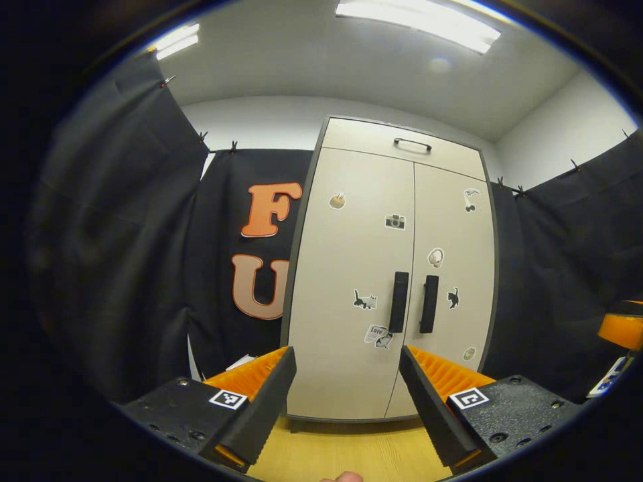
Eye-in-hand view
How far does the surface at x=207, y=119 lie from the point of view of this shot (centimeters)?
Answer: By my estimate, the surface at x=207, y=119 is 170 cm from the camera.
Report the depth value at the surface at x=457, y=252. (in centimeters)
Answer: From where the picture was taken, the surface at x=457, y=252 is about 46 cm away.
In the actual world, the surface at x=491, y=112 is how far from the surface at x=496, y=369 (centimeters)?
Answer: Measured in 3D, the distance from the surface at x=491, y=112 to the surface at x=496, y=369 is 260 cm.
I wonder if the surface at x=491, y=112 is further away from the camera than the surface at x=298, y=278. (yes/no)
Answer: Yes.
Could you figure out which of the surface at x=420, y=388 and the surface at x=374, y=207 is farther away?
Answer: Of the surface at x=420, y=388 and the surface at x=374, y=207, the one sitting further away is the surface at x=374, y=207.
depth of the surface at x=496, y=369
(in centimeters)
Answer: In camera coordinates, the surface at x=496, y=369 has a depth of 67 cm.
